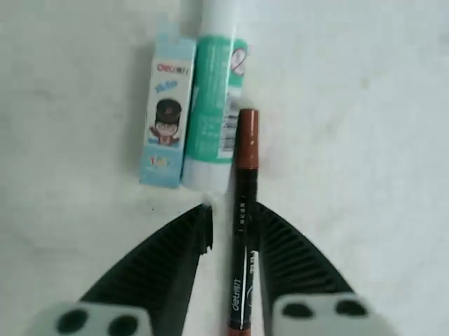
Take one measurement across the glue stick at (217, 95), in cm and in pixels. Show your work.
Physical size ≈ 1.8 cm
Opposite edges: (193, 92), (238, 98)
Size in pixels = sqrt((238 - 193)^2 + (98 - 92)^2) = 45 px
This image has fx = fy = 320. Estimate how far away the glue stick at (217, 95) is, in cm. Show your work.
Distance from the camera = focal length * physical size / size in pixels = 320 * 1.8 / 45 = 12.8 cm
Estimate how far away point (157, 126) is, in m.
0.12
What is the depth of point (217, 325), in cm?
16.2
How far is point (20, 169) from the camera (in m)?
0.14
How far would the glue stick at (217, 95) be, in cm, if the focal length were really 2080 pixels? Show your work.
Distance from the camera = focal length * physical size / size in pixels = 2080 * 1.8 / 45 = 83.2 cm
